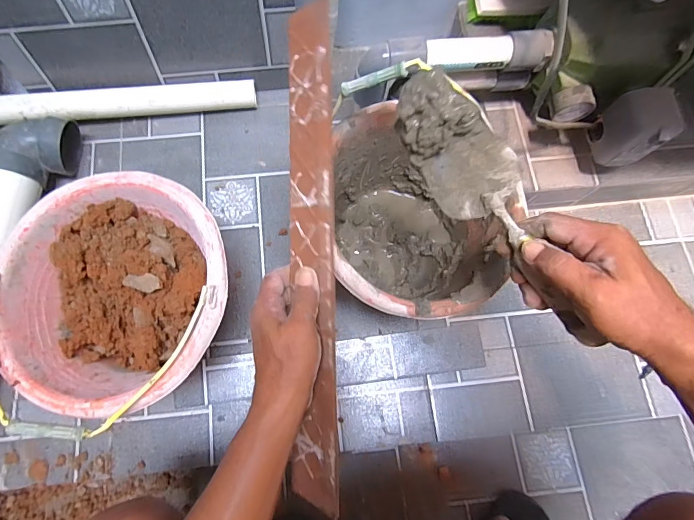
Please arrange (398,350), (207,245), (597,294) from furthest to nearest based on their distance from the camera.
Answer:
(398,350) > (207,245) > (597,294)

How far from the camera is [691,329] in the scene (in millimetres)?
285

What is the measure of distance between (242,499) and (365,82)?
428 mm

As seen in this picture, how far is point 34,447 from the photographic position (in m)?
0.54

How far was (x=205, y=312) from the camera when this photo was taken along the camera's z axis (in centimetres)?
43.2

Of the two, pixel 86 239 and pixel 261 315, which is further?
pixel 86 239

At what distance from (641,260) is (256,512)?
1.135 feet

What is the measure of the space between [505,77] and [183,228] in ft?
1.79

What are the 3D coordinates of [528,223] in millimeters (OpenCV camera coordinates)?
(156, -32, 346)

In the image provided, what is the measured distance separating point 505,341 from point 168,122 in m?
0.73

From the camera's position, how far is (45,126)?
0.58 m

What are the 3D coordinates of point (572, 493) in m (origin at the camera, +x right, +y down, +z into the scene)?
(0.380, 0.400, 0.681)

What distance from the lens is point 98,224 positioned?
474 mm

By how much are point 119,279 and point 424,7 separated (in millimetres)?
723

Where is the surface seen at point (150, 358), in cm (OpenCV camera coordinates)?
(-27.1, 13.6, 50.0)

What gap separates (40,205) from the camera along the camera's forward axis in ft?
1.47

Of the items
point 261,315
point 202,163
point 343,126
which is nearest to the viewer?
point 261,315

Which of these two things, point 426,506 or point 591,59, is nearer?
point 591,59

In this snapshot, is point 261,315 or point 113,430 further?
point 113,430

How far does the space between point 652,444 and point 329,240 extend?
2.346ft

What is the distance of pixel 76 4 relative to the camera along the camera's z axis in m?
0.55

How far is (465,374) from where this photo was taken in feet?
2.08

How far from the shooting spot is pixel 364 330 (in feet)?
2.08
